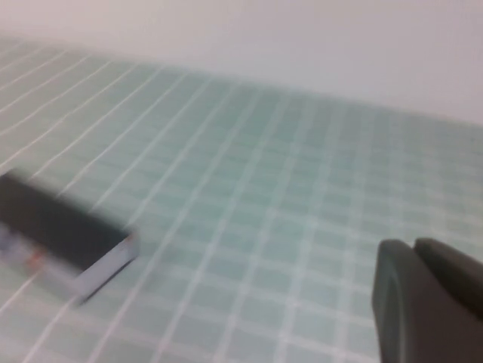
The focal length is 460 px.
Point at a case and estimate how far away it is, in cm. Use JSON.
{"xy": [64, 228], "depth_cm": 43.6}
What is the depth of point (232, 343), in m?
0.39
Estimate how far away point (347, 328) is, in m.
0.42
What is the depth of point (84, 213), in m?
0.46
